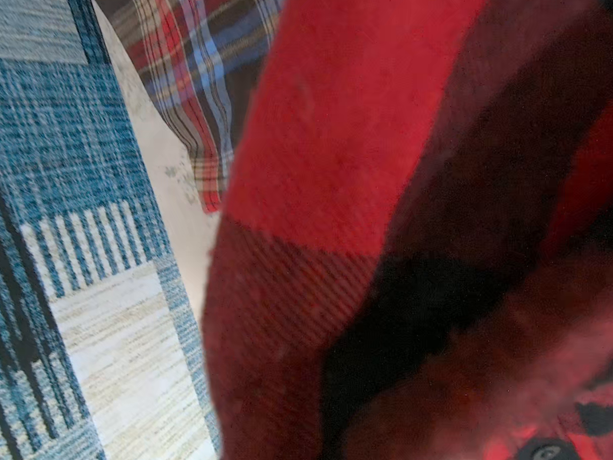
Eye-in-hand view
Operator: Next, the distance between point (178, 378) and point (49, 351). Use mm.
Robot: 141 millimetres
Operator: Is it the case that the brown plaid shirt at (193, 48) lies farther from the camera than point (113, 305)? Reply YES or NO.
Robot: NO
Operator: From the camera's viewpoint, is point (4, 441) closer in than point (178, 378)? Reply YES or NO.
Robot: YES
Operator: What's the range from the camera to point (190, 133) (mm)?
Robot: 253 millimetres
